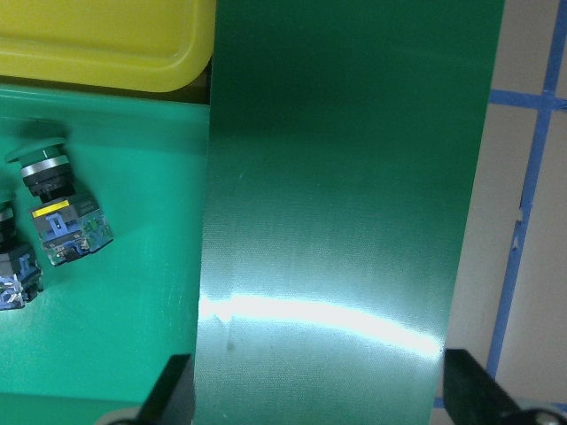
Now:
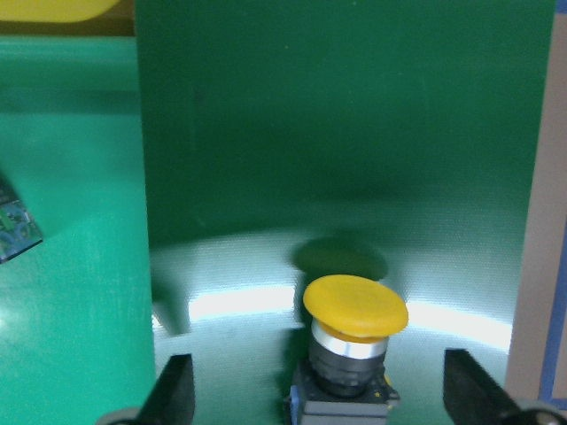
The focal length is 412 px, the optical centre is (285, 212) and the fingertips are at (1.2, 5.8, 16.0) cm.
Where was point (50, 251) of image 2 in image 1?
[118, 248]
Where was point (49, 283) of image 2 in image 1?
[113, 272]
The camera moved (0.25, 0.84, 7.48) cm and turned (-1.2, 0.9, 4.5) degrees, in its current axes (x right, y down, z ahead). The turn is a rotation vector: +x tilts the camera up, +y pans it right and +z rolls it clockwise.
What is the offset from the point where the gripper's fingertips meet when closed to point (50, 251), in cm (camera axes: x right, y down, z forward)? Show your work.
Match in image 1: (118, 248)
Lens distortion: small
With the camera's turn undone = (118, 248) rotated by (1.2, -0.9, -4.5) degrees = (114, 253)
Disparity in x = 114 - 50 = 64 px
Pixels from centre = 114 - 285 = -171 px
Depth = (focal length * move right - pixels from centre * move ahead) / disparity = (412 * 0.25 - (-171) * 7.48) / 64 = (103 - (-1279.08)) / 64 = 1382.08 / 64 = 21.6 cm
Right of the camera = (x - centre x) * depth / focal length = (50 - 285) * 21.6 / 412 = -12.3 cm
Down from the camera = (y - centre y) * depth / focal length = (251 - 212) * 21.6 / 412 = 2.0 cm
From the fingertips = (right, down, depth) - fingertips = (-12.3, 2.0, 21.6) - (1.2, 5.8, 16.0) = (-13.5, -3.8, 5.6) cm
Between the fingers? no
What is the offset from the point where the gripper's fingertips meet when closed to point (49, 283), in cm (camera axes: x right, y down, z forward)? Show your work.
Match in image 1: (113, 272)
Lens distortion: small
With the camera's turn undone = (113, 272) rotated by (1.2, -0.9, -4.5) degrees = (111, 277)
Disparity in x = 111 - 49 = 62 px
Pixels from centre = 111 - 285 = -174 px
Depth = (focal length * move right - pixels from centre * move ahead) / disparity = (412 * 0.25 - (-174) * 7.48) / 62 = (103 - (-1301.52)) / 62 = 1404.52 / 62 = 22.7 cm
Right of the camera = (x - centre x) * depth / focal length = (49 - 285) * 22.7 / 412 = -13.0 cm
Down from the camera = (y - centre y) * depth / focal length = (283 - 212) * 22.7 / 412 = 3.9 cm
From the fingertips = (right, down, depth) - fingertips = (-13.0, 3.9, 22.7) - (1.2, 5.8, 16.0) = (-14.2, -1.9, 6.7) cm
Between the fingers? no
